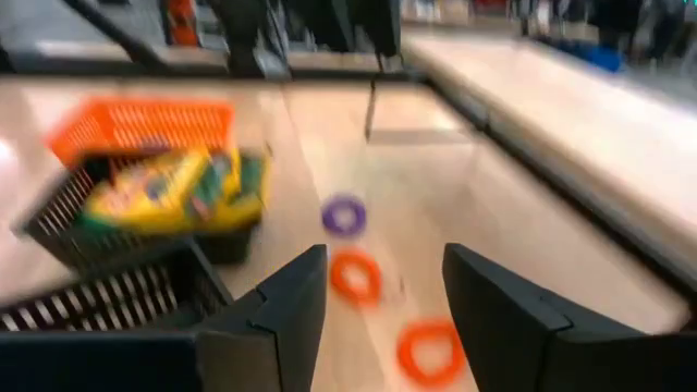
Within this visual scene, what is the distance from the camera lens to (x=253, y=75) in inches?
24.92

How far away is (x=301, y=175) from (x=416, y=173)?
14.9 centimetres

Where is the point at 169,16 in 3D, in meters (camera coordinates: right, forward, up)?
(-1.183, 2.273, 1.183)

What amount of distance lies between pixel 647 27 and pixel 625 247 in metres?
4.432

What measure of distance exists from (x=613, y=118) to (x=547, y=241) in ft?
0.498

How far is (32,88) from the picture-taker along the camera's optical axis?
509 millimetres

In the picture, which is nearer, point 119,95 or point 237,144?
point 237,144

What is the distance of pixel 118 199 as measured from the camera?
0.904ft

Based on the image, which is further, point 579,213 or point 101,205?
point 579,213

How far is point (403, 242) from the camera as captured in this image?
0.345 meters

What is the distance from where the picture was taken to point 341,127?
541mm

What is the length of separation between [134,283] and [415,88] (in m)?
0.654

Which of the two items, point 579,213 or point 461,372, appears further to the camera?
point 579,213

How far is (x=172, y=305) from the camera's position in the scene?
0.252m

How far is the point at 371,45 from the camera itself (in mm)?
246

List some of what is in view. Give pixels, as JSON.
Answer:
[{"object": "purple band", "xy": [343, 213]}]

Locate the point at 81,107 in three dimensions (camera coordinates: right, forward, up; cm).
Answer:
(-28.3, 36.6, 9.6)

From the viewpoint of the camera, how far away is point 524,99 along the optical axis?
277 mm
